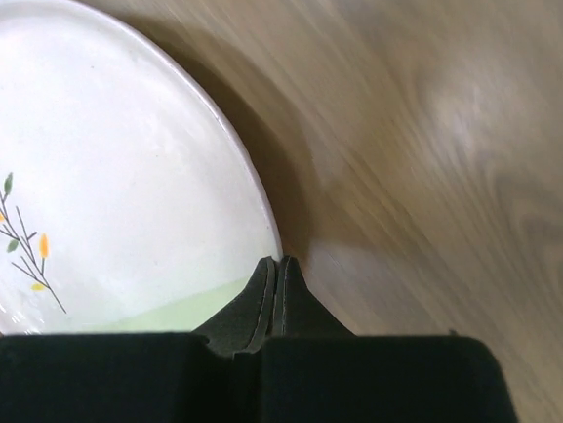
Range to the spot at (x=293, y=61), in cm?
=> 15.0 cm
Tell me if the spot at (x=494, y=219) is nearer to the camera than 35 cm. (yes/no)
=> Yes
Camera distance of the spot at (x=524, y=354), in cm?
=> 16.2 cm
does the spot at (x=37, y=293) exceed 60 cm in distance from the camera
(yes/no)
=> No
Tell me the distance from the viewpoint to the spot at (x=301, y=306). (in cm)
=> 9.4 cm
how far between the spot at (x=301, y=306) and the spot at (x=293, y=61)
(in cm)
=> 9.9 cm
